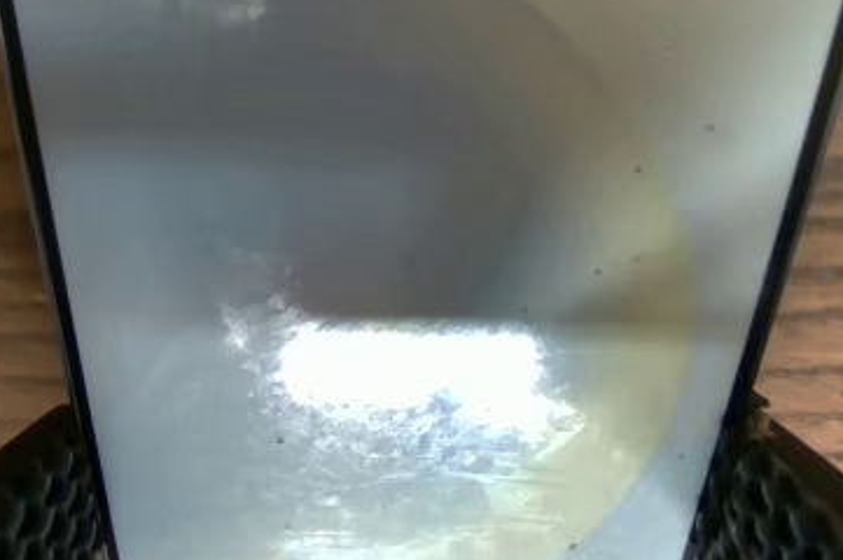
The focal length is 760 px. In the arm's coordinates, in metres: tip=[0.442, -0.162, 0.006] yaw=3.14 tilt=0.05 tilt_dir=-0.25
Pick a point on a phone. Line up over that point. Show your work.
Phone: pixel (428, 5)
Going straight down, the gripper lands at: (373, 451)
Error right in the picture ≈ 0.006 m
Error up in the picture ≈ 0.057 m
Picture right, in the arm's axes = (cos(yaw), sin(yaw)) = (cos(3.14), sin(3.14)) = (-1.000, 0.002)
Picture up, in the arm's axes = (-sin(yaw), cos(yaw)) = (-0.002, -1.000)
Move = error right × picture right + error up × picture up = 0.006 × (-1.000, 0.002) + 0.057 × (-0.002, -1.000) = (-0.006, -0.057) m
Goal = tip + move = (0.442, -0.162) + (-0.006, -0.057) = (0.436, -0.219) m
Length of the move = √((-0.006)² + (-0.057)²) = 0.057 m
Lined up before moving (within 0.02 m)? 0.057 ≥ 0.02, so no
